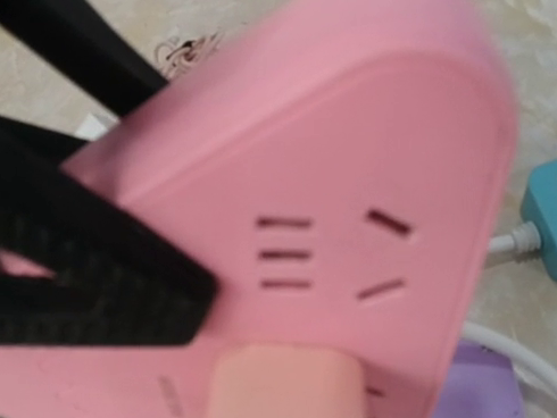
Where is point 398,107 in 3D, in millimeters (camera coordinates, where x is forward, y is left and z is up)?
(65, -14, 11)

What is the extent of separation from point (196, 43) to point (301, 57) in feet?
1.059

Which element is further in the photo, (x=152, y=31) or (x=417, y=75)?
(x=152, y=31)

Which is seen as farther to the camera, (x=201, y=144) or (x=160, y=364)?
(x=160, y=364)

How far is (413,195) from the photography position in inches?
2.88

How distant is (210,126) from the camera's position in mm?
73

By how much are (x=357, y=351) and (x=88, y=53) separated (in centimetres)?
6.9

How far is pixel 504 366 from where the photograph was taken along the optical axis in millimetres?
222

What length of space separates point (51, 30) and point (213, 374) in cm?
6.8

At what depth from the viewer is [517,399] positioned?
21.5 cm

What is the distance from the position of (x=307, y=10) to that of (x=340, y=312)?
1.78 inches

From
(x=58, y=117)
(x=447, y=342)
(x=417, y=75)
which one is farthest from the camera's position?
(x=58, y=117)

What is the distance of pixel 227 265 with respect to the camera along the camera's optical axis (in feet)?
0.275

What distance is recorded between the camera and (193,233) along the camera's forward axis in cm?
8.0

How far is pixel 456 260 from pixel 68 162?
0.217 ft

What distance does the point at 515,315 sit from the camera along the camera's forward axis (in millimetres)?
258

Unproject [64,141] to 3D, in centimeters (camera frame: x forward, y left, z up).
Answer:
(11.9, 4.6, 1.5)

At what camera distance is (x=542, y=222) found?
0.248 m

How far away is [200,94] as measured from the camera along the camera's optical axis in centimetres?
8.3

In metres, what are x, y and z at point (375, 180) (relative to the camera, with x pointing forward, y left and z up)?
(0.072, -0.012, 0.004)

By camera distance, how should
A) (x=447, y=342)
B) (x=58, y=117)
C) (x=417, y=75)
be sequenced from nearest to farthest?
1. (x=417, y=75)
2. (x=447, y=342)
3. (x=58, y=117)
